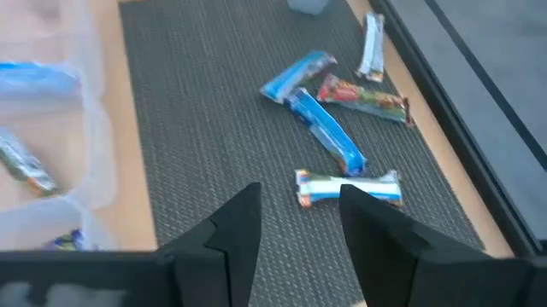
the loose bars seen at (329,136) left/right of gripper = right
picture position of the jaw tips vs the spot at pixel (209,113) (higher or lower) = lower
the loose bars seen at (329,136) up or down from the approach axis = down
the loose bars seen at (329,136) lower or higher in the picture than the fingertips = higher
